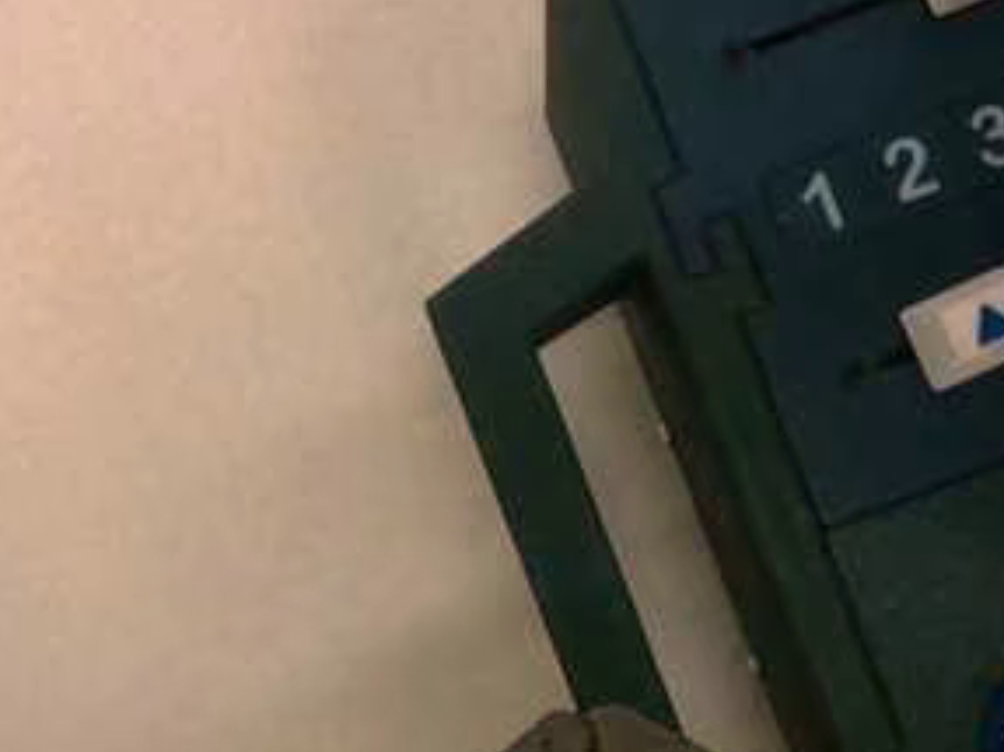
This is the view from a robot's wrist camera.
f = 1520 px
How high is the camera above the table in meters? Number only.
0.332
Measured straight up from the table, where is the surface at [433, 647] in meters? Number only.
0.000
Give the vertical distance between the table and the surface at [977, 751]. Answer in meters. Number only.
0.086
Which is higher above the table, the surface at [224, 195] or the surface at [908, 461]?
surface at [908, 461]
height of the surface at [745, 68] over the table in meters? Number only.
0.086
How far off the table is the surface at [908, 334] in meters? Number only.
0.086
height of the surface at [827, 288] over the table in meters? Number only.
0.086
